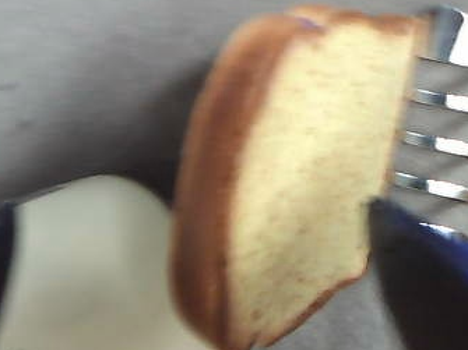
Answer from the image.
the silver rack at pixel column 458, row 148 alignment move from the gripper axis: right: 0.11 m, down: 0.05 m
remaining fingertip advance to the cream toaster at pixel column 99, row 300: 0.08 m
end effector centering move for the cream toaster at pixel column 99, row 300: left: 0.03 m, down: 0.08 m
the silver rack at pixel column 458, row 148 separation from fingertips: 0.19 m
